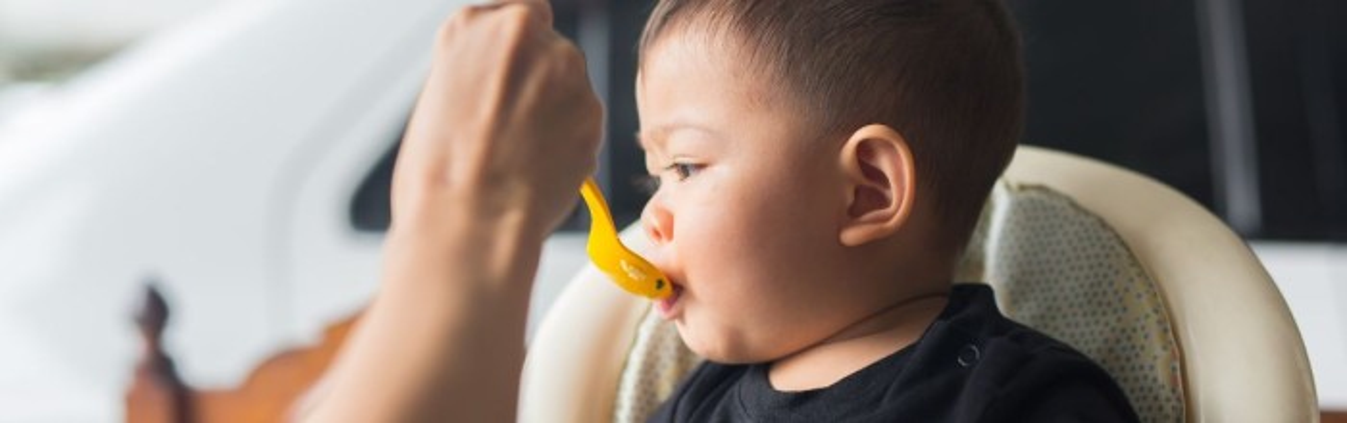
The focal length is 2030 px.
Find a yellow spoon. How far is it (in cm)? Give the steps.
Position in the image: (618, 252)
Edge pixels: (580, 187), (655, 298)
Size in pixels = √((655 − 580)² + (298 − 187)²) = 134 px
True size ≈ 5.2 cm
Distance = focal length × true size / size in pixels = 2030 × 5.2 / 134 = 78.8 cm
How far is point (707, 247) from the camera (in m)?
0.780
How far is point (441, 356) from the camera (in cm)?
58.0
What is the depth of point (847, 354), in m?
0.787
